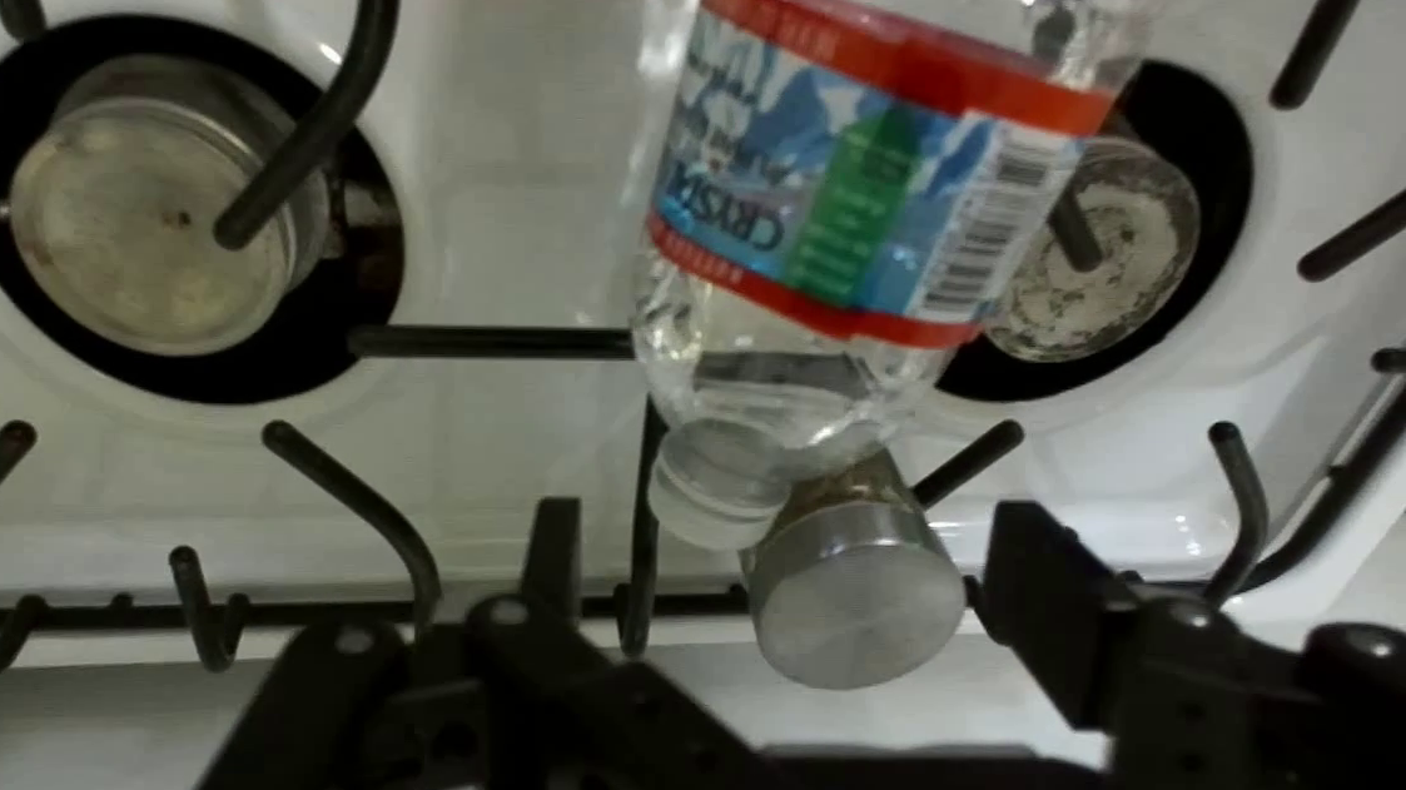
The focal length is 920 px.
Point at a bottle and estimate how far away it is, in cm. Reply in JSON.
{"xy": [885, 115], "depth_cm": 12.5}
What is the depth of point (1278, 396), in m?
0.292
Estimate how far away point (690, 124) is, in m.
0.143
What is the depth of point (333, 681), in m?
0.104
